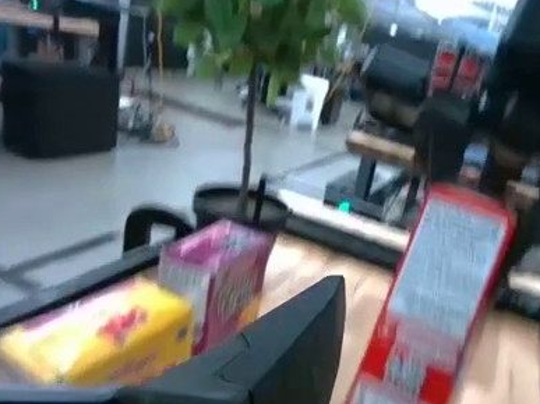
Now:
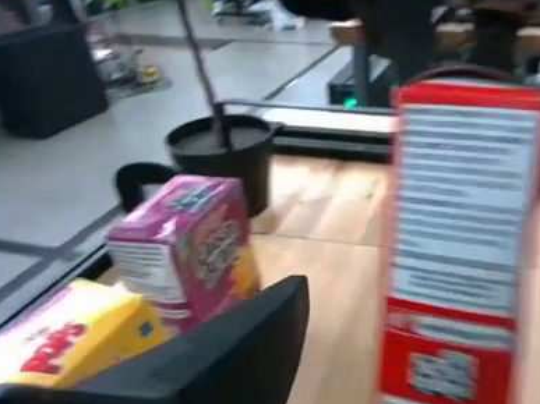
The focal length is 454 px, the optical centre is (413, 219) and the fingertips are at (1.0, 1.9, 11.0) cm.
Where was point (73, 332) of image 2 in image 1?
[138, 316]
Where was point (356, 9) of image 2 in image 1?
[416, 138]
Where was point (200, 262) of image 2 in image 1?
[224, 296]
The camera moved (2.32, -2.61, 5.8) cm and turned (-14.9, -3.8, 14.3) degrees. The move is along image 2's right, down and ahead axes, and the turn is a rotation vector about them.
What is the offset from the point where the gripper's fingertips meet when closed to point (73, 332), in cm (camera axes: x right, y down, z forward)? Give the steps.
Match in image 1: (138, 316)
Lens distortion: small
With the camera's turn undone = (138, 316) rotated by (14.9, 3.8, -14.3) degrees = (202, 253)
Disparity in x = 202 - 73 = 129 px
Pixels from centre = 202 - 413 = -211 px
Depth = (focal length · move right - pixels from centre · move ahead) / disparity = (454 · 2.32 - (-211) · 5.8) / 129 = (1053.28 - (-1223.8)) / 129 = 2277.08 / 129 = 17.7 cm
Right of the camera ≈ -13.5 cm
Down from the camera ≈ 4.4 cm
From the fingertips = (right, down, depth) - fingertips = (-13.5, 4.4, 17.7) - (1.0, 1.9, 11.0) = (-14.5, 2.5, 6.7) cm
Between the fingers? no
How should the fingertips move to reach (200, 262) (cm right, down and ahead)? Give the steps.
Match in image 1: (224, 296)
Lens distortion: small
With the camera's turn undone = (224, 296) rotated by (14.9, 3.8, -14.3) degrees = (271, 217)
Disparity in x = 271 - 200 = 71 px
Pixels from centre = 271 - 413 = -142 px
Depth = (focal length · move right - pixels from centre · move ahead) / disparity = (454 · 2.32 - (-142) · 5.8) / 71 = (1053.28 - (-823.6)) / 71 = 1876.88 / 71 = 26.4 cm
Right of the camera = (x - centre x) · depth / focal length = (200 - 413) · 26.4 / 454 = -12.4 cm
Down from the camera = (y - centre y) · depth / focal length = (262 - 219) · 26.4 / 454 = 2.5 cm
From the fingertips = (right, down, depth) - fingertips = (-12.4, 2.5, 26.4) - (1.0, 1.9, 11.0) = (-13.4, 0.6, 15.4) cm
Between the fingers? no
